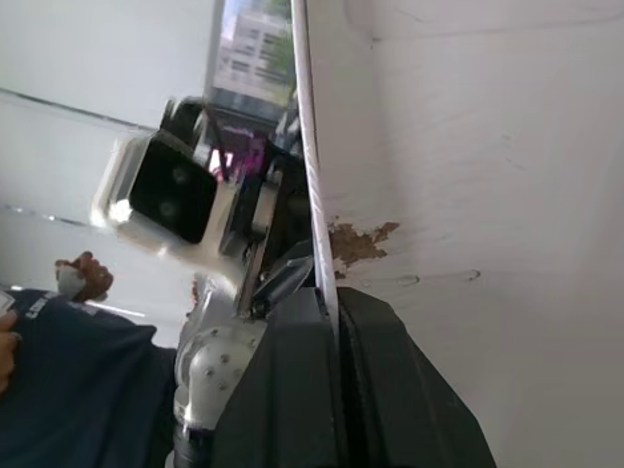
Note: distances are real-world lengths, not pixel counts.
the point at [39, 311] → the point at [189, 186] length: 73.2 centimeters
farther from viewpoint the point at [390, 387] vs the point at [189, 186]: The point at [189, 186]
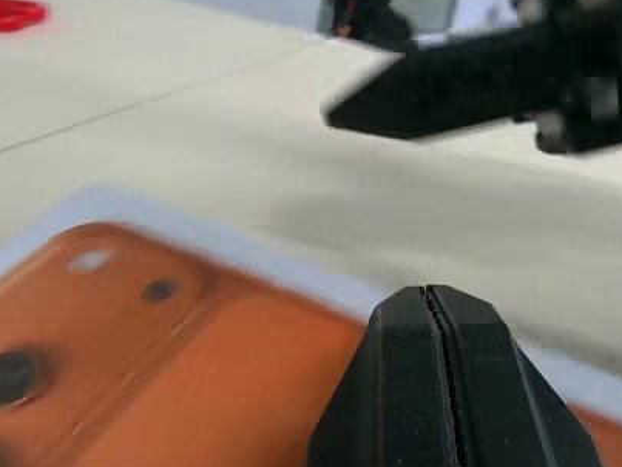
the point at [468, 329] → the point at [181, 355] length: 7.5 centimeters
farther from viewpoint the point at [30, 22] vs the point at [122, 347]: The point at [30, 22]
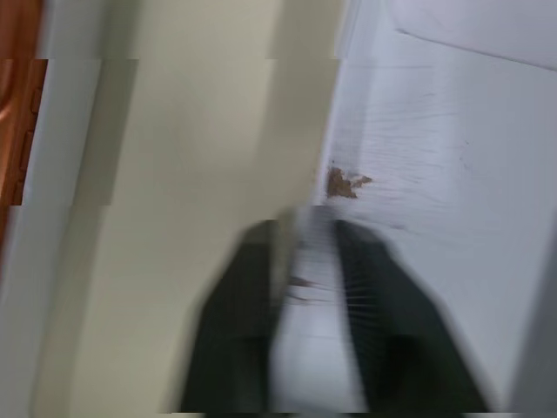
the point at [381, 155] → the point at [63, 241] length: 10.8 centimeters
